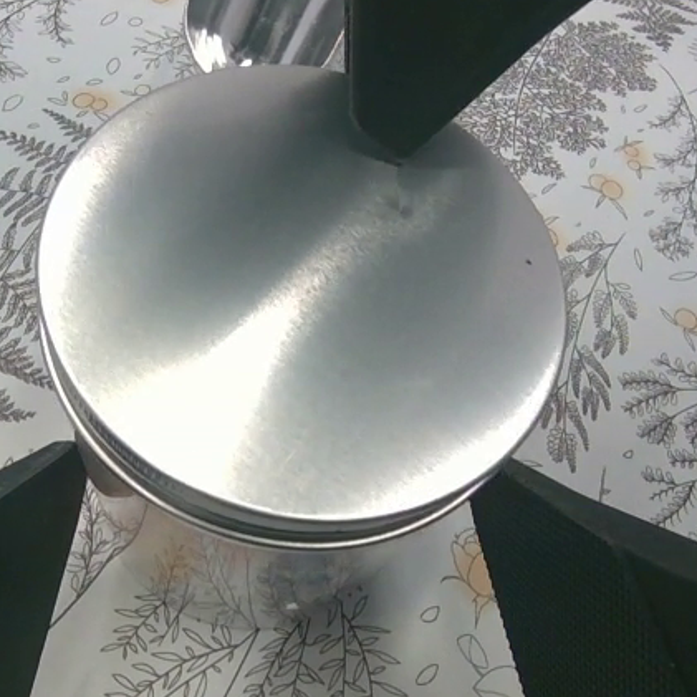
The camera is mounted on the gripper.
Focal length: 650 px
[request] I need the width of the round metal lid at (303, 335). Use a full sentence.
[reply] The span of the round metal lid at (303, 335) from edge to edge is 7.8 cm.
